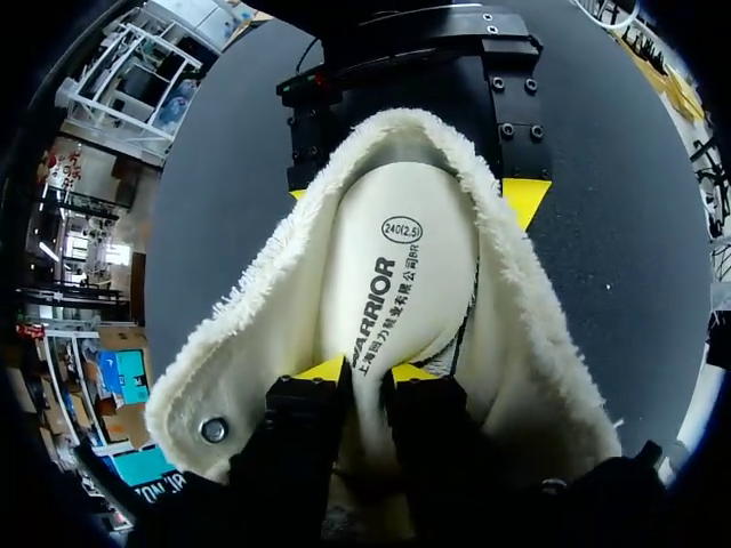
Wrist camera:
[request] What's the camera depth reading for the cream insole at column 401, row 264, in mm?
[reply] 92mm
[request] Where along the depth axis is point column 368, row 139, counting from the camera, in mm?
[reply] 84mm
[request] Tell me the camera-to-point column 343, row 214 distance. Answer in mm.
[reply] 101mm
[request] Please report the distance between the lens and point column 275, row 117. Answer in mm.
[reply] 171mm
